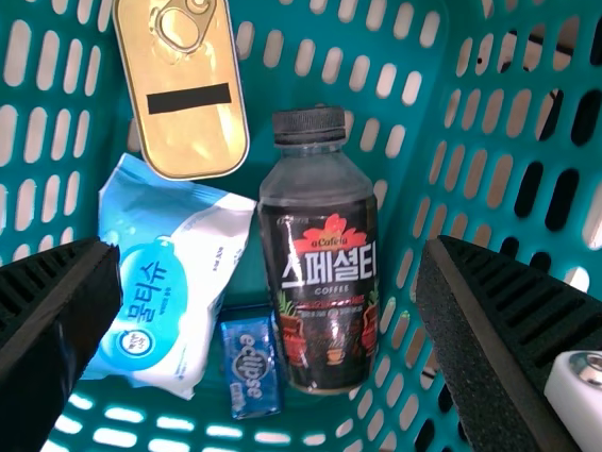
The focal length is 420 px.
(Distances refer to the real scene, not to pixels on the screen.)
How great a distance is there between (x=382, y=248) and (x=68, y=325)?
23.0cm

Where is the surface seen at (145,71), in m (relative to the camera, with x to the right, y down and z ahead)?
(-0.078, -0.078, 0.205)

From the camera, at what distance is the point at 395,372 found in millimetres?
251

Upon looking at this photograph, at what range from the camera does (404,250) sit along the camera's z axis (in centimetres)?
26.4

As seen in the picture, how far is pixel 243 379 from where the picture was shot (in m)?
0.28

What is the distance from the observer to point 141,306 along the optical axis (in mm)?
233

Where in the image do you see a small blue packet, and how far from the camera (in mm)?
(250, 365), 282 mm

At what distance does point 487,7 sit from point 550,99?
0.260ft

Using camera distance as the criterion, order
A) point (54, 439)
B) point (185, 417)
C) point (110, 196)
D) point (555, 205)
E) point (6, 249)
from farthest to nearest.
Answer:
point (185, 417)
point (54, 439)
point (110, 196)
point (6, 249)
point (555, 205)

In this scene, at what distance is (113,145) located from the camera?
253mm

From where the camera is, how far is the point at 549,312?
0.08 m

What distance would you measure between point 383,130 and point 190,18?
0.448 feet

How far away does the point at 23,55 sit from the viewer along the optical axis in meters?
0.17

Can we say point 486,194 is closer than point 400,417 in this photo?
Yes

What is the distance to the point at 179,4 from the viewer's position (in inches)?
7.70

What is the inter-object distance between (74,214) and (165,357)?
0.10 meters

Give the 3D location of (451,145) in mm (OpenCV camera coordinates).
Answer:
(86, -46, 237)

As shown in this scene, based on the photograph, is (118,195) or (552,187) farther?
(118,195)
